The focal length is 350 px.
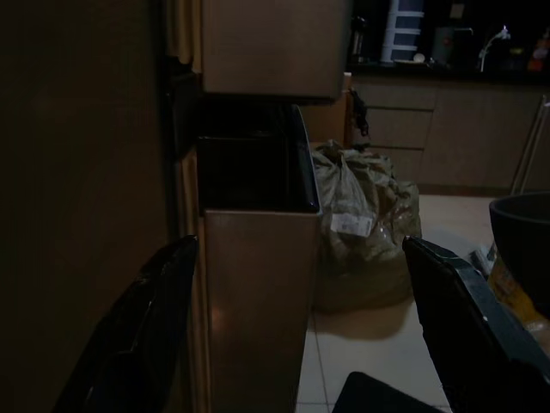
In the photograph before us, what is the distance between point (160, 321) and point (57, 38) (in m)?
0.100

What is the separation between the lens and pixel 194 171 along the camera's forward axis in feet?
0.482

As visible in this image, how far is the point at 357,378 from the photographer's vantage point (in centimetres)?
96.3

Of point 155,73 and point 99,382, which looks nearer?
point 99,382

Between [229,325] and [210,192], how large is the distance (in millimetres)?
71

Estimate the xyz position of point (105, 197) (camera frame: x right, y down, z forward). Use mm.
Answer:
(-70, -4, 143)

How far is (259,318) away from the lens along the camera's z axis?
175 millimetres

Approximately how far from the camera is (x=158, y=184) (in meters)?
0.142

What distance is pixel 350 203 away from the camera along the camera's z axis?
1125 mm

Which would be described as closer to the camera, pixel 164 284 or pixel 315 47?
pixel 164 284

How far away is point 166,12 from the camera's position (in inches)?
4.46

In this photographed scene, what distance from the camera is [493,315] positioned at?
0.231 ft

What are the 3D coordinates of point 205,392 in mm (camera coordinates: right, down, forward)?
(-41, 107, 202)

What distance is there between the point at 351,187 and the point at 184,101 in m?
1.076

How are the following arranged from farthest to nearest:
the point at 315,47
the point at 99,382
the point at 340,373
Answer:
the point at 340,373
the point at 315,47
the point at 99,382

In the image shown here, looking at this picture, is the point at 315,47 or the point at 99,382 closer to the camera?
the point at 99,382

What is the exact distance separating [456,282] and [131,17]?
0.403 feet

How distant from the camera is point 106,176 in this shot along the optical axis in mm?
139

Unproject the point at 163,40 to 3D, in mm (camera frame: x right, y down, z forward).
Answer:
(-38, -56, 118)

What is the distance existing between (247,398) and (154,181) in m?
0.142

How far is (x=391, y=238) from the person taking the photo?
1115mm

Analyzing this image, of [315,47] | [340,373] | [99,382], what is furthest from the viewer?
[340,373]

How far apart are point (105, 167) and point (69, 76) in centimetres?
3.4
